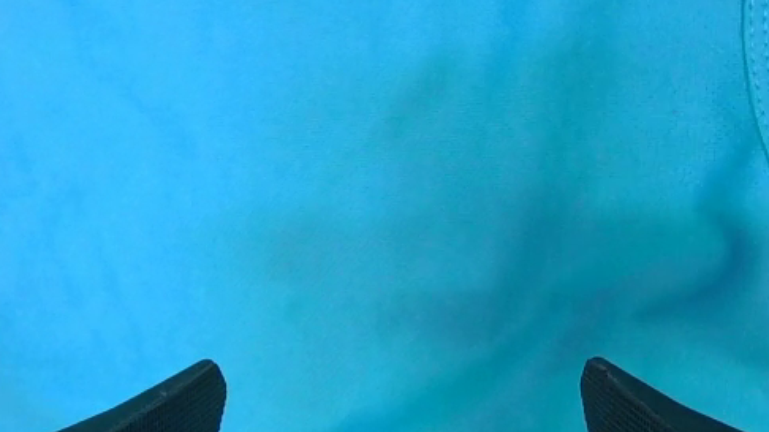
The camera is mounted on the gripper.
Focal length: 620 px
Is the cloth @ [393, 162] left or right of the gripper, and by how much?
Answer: 0.003 metres left
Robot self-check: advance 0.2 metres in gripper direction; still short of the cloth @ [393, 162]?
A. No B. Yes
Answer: A. No
